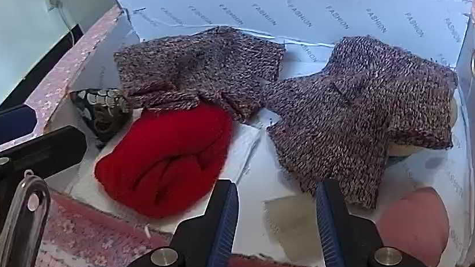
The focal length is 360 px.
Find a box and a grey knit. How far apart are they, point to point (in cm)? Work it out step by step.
Box: at (306, 7), depth ≈ 24.0 cm
Grey knit: at (376, 95), depth ≈ 19.5 cm
Offset across the image ≈ 7.1 cm
Depth offset = 24.0 - 19.5 = 4.5 cm
Total distance = √(offset across the image² + depth offset²) = √(7.1² + 4.5²) = 8.4 cm
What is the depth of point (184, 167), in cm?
20.0
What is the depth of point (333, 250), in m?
0.086
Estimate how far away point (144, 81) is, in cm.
21.1
